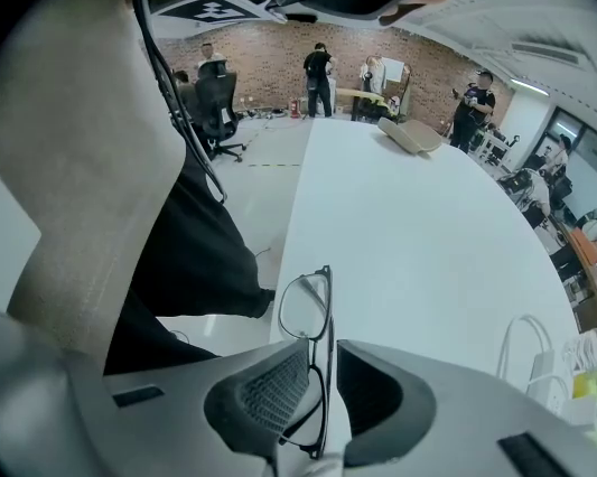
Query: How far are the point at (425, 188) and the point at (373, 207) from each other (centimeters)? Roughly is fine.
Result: 14 centimetres
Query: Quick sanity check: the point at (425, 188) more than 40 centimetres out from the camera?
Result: no
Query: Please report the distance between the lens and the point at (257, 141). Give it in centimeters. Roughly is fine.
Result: 248 centimetres
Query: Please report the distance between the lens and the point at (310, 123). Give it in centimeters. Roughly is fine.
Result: 305 centimetres
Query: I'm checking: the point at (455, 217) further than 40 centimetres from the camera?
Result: no
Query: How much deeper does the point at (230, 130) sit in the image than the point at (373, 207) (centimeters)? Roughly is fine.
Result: 158 centimetres
